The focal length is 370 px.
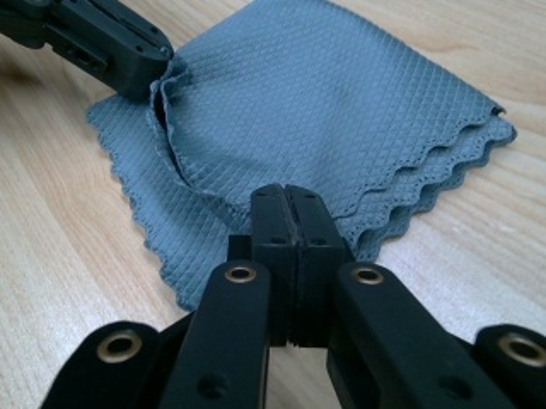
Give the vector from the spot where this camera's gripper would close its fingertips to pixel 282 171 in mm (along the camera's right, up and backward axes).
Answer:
(1, 18, -12)

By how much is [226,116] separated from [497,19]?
0.430 ft

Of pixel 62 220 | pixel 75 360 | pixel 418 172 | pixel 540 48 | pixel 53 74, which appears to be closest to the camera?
pixel 75 360

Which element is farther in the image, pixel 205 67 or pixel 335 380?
pixel 205 67

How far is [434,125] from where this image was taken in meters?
0.113

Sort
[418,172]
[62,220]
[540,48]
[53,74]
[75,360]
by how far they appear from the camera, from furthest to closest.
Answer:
[53,74] → [540,48] → [62,220] → [418,172] → [75,360]

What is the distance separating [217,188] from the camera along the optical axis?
0.117 m

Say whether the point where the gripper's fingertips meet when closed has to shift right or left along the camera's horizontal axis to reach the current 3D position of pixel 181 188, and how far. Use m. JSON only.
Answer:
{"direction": "left", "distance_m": 0.033}

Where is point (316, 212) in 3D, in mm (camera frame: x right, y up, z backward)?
(10, -2, -87)

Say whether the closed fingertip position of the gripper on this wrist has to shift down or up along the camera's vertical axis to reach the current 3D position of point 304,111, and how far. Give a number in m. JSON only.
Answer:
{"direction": "up", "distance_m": 0.041}

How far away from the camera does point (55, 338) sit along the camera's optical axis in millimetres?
111

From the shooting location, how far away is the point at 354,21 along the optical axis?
153mm

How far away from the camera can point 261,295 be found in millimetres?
64

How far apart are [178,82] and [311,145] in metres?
0.065

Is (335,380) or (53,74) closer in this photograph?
(335,380)

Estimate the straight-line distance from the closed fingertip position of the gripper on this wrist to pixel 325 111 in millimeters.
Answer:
49

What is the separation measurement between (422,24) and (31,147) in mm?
186

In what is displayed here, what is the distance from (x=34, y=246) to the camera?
13.0 cm

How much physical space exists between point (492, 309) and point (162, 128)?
0.121m

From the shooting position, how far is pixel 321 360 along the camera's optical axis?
0.102 m

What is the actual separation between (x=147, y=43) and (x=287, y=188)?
87 mm

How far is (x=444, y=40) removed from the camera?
167mm

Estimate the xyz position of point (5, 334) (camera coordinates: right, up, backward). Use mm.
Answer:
(-85, -42, -113)

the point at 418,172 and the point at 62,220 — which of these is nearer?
the point at 418,172

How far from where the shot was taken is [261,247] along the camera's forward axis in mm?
75

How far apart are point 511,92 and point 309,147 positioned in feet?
0.278

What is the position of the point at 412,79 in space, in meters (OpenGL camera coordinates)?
(0.046, 0.042, -0.126)
